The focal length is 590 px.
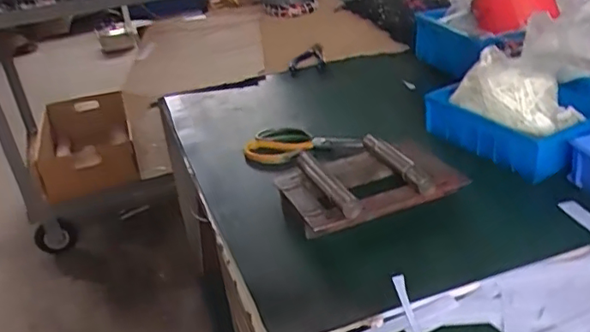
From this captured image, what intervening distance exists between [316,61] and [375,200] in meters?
0.591

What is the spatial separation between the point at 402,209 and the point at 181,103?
1.814 feet

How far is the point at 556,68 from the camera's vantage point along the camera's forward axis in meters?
0.778

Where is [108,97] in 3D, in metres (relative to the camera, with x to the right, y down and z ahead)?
(-0.713, -0.261, 2.259)

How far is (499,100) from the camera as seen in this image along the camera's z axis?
76.2cm

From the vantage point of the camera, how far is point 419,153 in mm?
744

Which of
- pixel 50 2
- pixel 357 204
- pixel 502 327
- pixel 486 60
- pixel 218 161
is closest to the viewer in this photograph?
pixel 502 327

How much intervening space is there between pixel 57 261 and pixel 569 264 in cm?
194.4

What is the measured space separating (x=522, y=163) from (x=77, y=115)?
2.094m

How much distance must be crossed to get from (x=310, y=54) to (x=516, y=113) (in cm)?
51.8

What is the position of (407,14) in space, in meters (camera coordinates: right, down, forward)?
(0.240, -0.323, 1.260)

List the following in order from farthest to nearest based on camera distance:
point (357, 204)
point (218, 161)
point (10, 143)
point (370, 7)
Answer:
point (10, 143)
point (370, 7)
point (218, 161)
point (357, 204)

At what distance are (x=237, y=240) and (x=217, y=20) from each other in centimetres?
91.0

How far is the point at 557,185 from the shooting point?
2.354 ft

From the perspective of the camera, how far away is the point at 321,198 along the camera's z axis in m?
0.730

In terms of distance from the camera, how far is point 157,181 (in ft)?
6.917

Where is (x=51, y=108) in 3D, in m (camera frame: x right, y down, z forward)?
(-1.044, -0.248, 2.528)

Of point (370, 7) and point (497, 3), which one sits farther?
point (370, 7)

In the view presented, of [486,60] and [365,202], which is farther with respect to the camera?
[486,60]

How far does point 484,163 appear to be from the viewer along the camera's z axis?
0.728 meters

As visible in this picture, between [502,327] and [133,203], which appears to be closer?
[502,327]

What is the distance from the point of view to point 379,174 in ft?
2.502

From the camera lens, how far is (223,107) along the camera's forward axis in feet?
3.500
